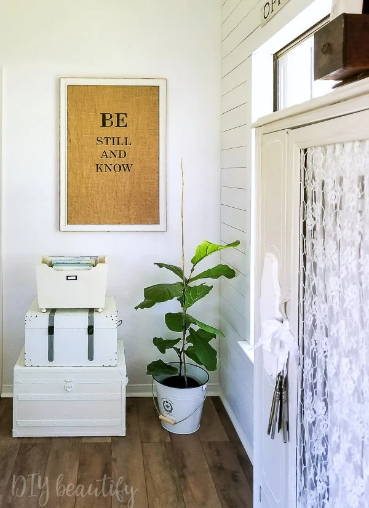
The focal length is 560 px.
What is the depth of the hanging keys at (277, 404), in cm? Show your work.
Endpoints: (278, 374), (274, 438)
Physical size ≈ 15.0 cm
Size in the image = sqrt((278 - 274)^2 + (438 - 374)^2) = 64 px
Distance = focal length * physical size / size in the image = 560 * 15.0 / 64 = 131.2 cm
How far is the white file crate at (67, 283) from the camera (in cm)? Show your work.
Endpoints: (36, 283), (107, 283)
Physical size ≈ 38.8 cm
Size in the image = 107 - 36 = 71 px
Distance = focal length * physical size / size in the image = 560 * 38.8 / 71 = 306.0 cm
